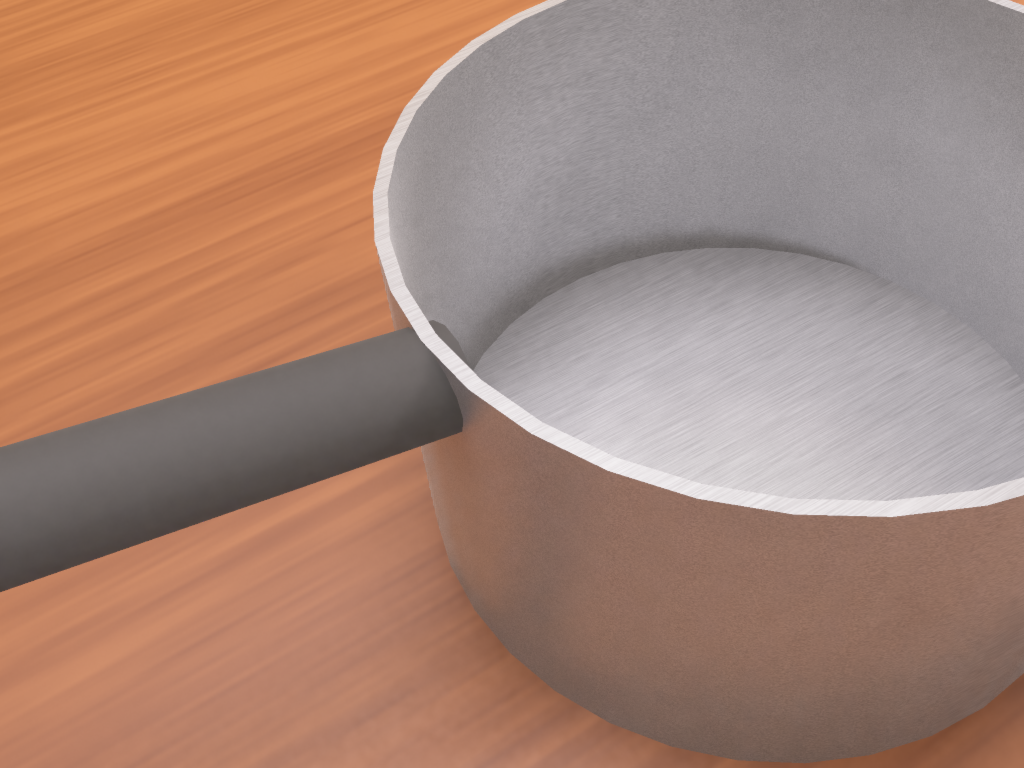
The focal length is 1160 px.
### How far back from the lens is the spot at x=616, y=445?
12 in

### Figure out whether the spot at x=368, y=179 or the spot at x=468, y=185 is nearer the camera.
The spot at x=468, y=185

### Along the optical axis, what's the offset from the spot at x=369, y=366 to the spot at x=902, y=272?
5 in

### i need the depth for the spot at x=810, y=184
13 in

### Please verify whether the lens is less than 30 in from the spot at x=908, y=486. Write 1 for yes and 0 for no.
1

